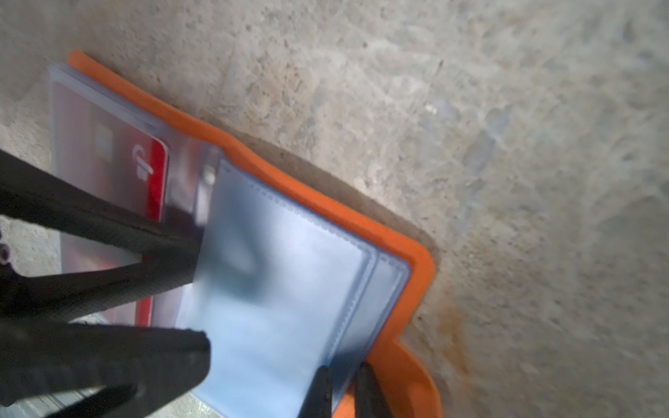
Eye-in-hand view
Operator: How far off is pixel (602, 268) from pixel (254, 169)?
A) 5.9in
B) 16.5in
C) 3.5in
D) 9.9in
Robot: C)
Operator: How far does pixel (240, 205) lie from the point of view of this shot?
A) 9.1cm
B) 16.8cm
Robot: A)
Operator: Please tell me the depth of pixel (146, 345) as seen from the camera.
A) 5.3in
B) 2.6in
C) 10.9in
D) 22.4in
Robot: B)
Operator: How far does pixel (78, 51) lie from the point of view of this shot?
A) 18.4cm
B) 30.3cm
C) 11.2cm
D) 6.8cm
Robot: C)
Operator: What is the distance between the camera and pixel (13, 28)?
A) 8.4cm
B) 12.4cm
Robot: B)
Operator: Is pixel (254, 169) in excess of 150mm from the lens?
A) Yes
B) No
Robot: B)
